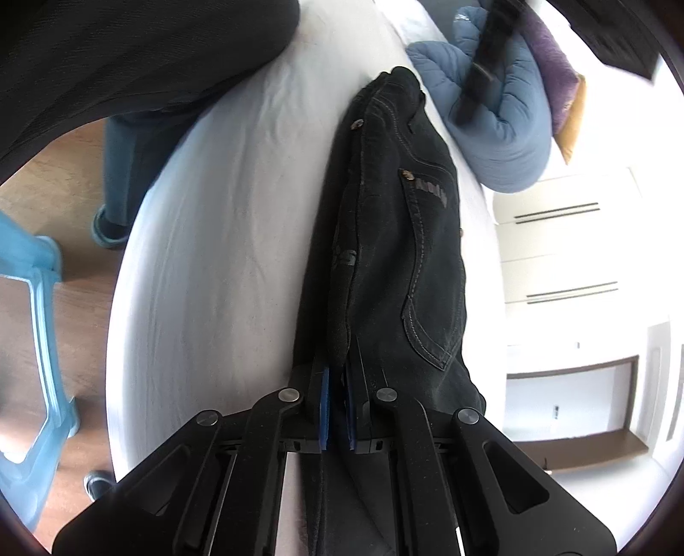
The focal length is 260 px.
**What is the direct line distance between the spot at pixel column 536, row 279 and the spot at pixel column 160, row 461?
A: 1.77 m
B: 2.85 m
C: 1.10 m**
B

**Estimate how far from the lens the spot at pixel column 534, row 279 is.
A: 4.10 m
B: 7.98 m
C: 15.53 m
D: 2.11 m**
D

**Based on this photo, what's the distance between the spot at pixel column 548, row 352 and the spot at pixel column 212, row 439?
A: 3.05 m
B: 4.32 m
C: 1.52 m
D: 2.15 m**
A

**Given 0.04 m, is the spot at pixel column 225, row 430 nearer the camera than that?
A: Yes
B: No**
B

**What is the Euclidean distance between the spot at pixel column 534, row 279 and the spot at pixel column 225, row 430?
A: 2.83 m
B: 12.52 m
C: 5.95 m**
A

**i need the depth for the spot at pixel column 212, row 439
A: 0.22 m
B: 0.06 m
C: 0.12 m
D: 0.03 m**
B

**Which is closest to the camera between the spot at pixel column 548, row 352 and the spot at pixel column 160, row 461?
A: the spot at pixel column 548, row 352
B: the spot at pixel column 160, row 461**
B

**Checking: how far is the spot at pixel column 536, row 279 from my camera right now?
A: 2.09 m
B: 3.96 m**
A

